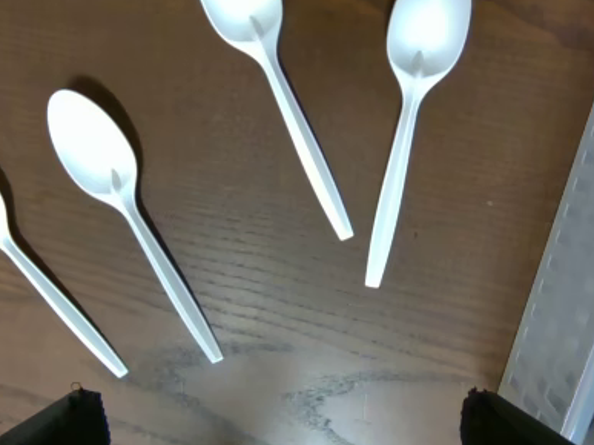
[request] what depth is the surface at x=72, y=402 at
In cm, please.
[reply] About 8.7 cm.
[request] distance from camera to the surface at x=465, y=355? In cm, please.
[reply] Close to 28.1 cm.
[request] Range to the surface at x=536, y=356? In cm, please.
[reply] Looks like 25.8 cm.
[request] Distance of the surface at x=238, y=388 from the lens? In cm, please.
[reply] Maybe 28.9 cm.
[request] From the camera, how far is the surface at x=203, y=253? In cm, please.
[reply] I'd estimate 27.6 cm.
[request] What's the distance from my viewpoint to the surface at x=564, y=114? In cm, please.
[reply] Depth: 25.9 cm.
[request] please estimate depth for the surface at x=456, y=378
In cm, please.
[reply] Around 28.4 cm.
